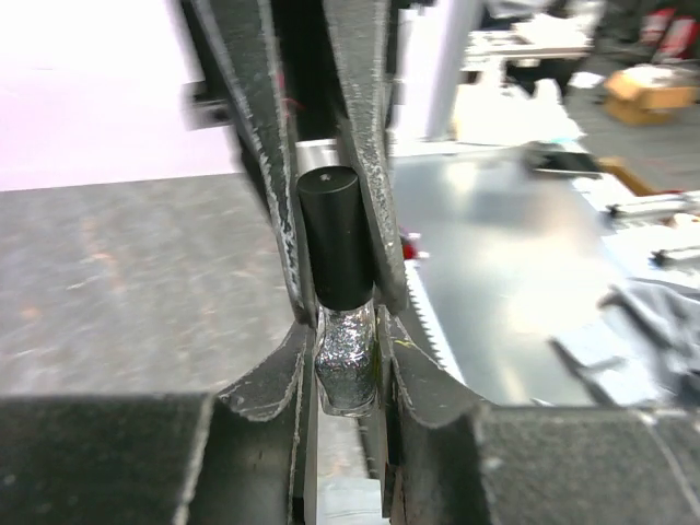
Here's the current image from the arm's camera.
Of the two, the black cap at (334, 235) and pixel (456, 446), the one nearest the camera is pixel (456, 446).
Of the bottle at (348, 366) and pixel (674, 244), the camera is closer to the bottle at (348, 366).
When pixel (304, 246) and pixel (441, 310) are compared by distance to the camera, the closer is pixel (304, 246).
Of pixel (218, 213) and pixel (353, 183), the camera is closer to pixel (353, 183).
